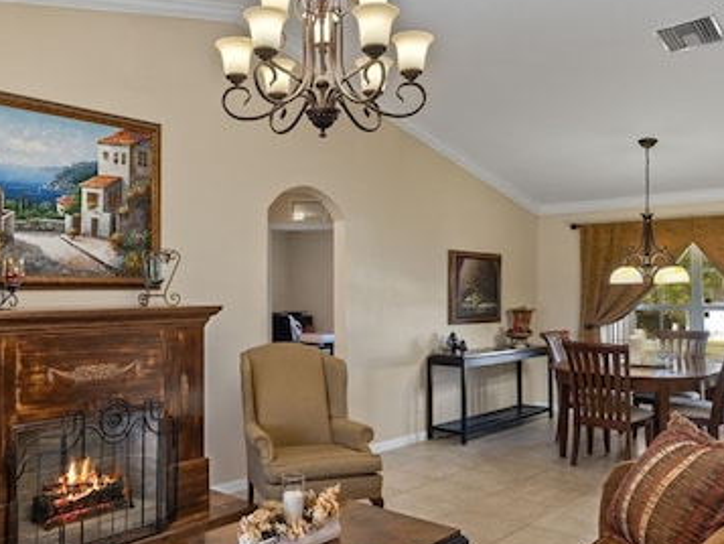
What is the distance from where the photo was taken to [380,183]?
18.7 feet

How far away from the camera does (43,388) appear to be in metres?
3.09

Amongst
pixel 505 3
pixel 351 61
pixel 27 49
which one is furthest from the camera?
pixel 351 61

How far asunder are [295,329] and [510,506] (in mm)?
4785

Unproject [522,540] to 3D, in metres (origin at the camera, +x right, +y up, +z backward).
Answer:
(0.87, -1.49, -3.75)

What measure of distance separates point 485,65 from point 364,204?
1410 mm

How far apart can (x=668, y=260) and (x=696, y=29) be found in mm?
3488

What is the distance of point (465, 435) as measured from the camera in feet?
19.8

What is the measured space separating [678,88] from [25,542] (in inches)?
194

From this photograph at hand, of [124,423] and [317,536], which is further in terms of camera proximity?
[124,423]

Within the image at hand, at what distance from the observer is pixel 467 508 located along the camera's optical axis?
14.1 feet

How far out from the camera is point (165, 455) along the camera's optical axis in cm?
366

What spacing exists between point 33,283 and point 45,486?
1.05m

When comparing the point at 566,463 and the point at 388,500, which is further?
the point at 566,463

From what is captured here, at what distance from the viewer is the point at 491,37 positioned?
4.42m

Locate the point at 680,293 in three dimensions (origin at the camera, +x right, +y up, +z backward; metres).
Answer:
(3.30, -0.23, -7.39)

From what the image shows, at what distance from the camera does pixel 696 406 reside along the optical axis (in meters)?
6.03

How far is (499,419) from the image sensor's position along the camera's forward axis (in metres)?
6.74

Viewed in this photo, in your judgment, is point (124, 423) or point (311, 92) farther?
point (124, 423)

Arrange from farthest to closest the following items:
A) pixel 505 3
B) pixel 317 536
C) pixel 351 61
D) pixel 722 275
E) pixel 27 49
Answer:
pixel 722 275 > pixel 351 61 > pixel 505 3 > pixel 27 49 > pixel 317 536

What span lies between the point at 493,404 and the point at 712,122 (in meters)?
3.40

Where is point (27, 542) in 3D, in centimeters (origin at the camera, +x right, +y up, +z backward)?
(-163, -132, -302)

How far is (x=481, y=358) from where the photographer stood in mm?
6193
